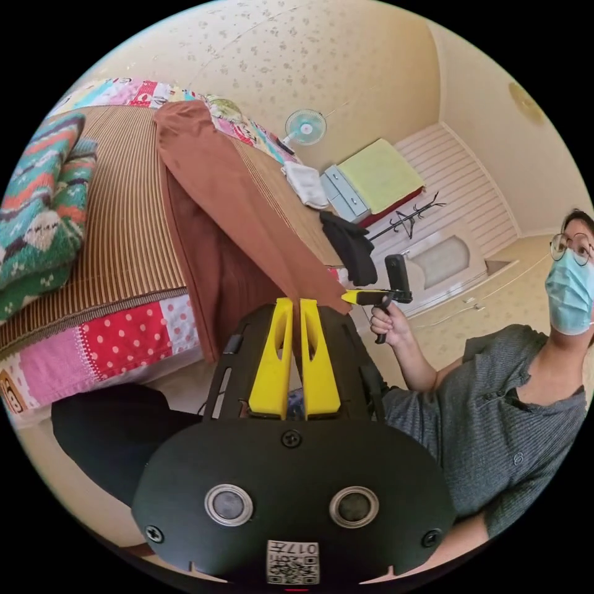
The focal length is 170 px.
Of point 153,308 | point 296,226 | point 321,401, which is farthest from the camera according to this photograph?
point 296,226

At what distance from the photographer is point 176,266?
25.6 centimetres

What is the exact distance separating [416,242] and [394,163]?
1324 mm

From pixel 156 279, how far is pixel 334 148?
2.907 meters

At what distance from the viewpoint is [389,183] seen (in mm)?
2064

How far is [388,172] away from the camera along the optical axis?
2.020 meters

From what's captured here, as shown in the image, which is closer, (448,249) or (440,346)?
(440,346)

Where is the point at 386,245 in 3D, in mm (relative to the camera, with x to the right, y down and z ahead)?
(1444, -953, 2624)

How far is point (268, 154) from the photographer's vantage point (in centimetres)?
96.2

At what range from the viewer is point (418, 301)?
254.1 cm

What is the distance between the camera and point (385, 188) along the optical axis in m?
2.110

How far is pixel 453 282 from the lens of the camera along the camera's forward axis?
7.118 ft

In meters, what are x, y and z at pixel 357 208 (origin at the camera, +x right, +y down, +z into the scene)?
(0.843, -1.394, 2.272)

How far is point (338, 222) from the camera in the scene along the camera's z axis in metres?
1.016

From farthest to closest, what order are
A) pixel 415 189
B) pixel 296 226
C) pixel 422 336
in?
pixel 415 189
pixel 422 336
pixel 296 226

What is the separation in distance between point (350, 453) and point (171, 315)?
11.36 inches

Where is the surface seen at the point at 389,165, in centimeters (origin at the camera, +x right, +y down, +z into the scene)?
(137.6, -211.0, 196.9)

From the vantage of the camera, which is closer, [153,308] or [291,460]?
[291,460]

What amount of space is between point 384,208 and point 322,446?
2.895m

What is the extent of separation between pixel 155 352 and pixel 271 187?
819mm

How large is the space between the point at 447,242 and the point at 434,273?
55.1 centimetres

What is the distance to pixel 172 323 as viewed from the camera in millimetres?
230
